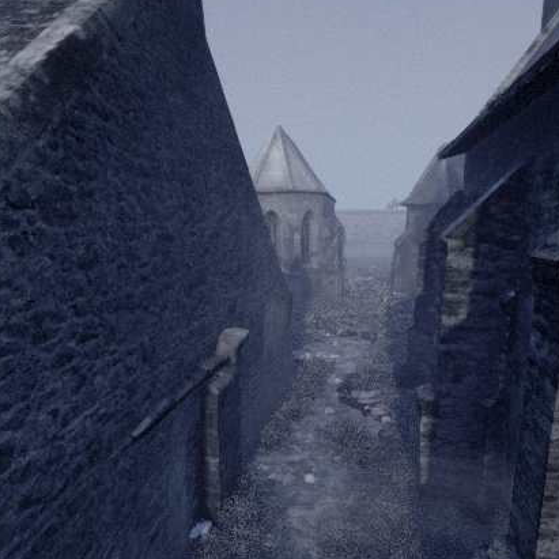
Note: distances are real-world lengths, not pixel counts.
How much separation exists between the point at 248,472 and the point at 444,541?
382 centimetres

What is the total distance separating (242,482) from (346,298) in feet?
78.2

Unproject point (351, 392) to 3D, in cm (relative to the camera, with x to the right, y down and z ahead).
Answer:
(228, 352, 1329)

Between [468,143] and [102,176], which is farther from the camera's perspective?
[468,143]

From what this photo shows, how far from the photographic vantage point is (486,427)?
7.20 m

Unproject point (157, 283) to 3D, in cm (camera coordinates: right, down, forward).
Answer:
(-154, 6, 571)

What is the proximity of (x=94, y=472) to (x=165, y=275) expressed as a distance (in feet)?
8.33

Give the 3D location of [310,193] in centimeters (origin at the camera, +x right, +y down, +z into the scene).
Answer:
(218, -561, 2882)

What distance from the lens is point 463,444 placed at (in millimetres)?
7430

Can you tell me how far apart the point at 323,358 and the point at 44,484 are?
13166 millimetres

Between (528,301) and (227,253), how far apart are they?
528 centimetres

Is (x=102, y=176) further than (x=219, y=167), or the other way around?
(x=219, y=167)

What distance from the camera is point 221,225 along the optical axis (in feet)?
26.6

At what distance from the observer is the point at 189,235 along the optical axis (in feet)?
22.6

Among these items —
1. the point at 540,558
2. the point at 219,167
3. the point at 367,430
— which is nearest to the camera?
the point at 540,558

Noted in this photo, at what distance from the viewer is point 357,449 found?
9559mm

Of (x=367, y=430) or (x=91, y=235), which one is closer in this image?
(x=91, y=235)

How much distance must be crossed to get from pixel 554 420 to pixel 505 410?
464cm

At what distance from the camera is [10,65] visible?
12.3 feet

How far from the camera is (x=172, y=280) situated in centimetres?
620

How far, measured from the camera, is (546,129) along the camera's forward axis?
6.01 meters

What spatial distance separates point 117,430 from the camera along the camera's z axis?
4.75 m

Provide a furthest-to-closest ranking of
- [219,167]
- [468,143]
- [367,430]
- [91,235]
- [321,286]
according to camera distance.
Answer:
1. [321,286]
2. [367,430]
3. [468,143]
4. [219,167]
5. [91,235]
